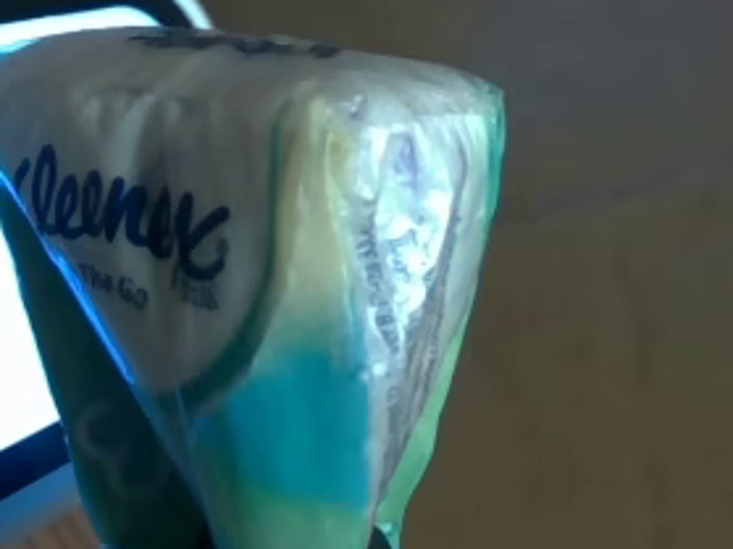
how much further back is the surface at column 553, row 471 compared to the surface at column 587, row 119 Something like 41 mm.
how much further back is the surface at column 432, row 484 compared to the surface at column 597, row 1 Something like 67 mm.
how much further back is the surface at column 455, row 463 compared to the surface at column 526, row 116 Something like 46 mm.
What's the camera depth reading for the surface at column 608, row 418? The camera is 220 mm from the surface at column 608, row 418.
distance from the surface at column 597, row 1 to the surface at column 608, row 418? The distance is about 103 mm.
